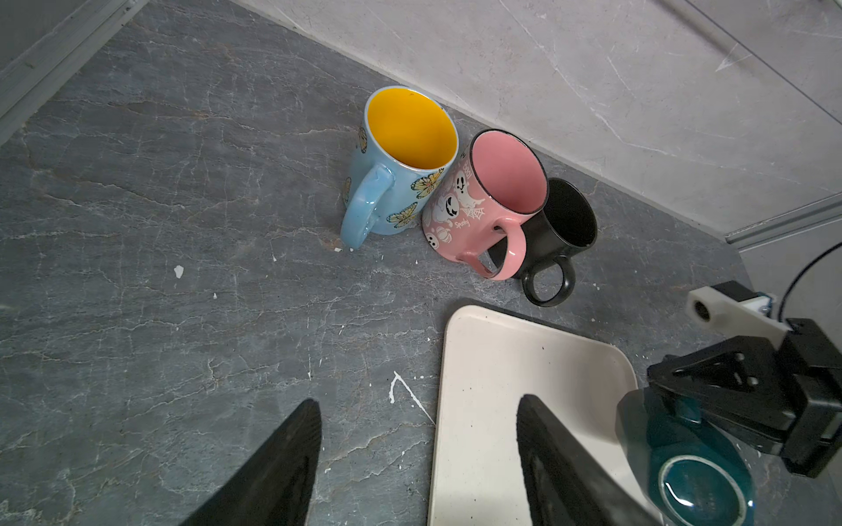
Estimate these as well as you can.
If the gripper slid straight sideways into the pink mug at pixel [513, 181], which side of the pink mug at pixel [513, 181], as the camera sees it, would take the hit, left or right?
A: left
B: right
Answer: A
If I draw an arrow from the gripper to the black mug at pixel [551, 231], does it point right or left?
A: right
B: left
Answer: A
To make the black mug at pixel [551, 231] bump the handle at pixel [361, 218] by a sideways shove, should the shove go rightward or leftward, as the camera sees it?
A: leftward
B: rightward
Answer: A
